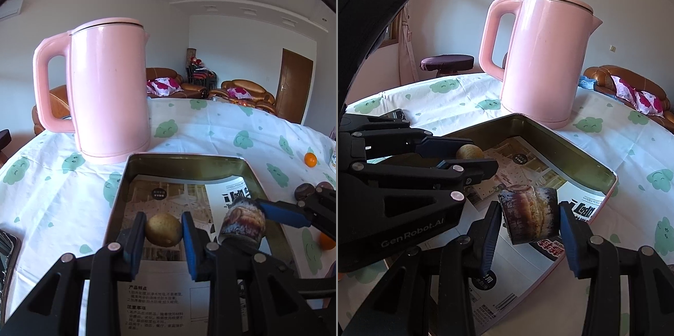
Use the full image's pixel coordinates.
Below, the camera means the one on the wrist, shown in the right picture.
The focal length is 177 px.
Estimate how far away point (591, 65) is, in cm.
229.4
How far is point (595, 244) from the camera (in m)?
0.072
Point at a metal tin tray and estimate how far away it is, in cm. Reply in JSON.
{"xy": [555, 146], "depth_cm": 20.9}
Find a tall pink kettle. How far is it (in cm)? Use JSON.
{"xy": [543, 57], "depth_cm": 23.7}
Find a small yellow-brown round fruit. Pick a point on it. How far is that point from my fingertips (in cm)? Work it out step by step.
Where the fingertips would meet: at (529, 209), depth ≈ 12.9 cm
Small yellow-brown round fruit: at (470, 152), depth ≈ 13.8 cm
Ahead = object depth − fingertip depth = 13.8 − 12.9 = 0.9 cm
Right of the fingertips ≈ -4.8 cm
Down from the fingertips ≈ -4.3 cm
Straight-line distance = √(ahead² + right² + down²) = √(0.9² + (-4.8)² + (-4.3)²) = 6.5 cm
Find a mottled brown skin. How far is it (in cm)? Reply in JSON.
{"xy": [531, 214], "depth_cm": 10.3}
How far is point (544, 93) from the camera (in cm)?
26.9
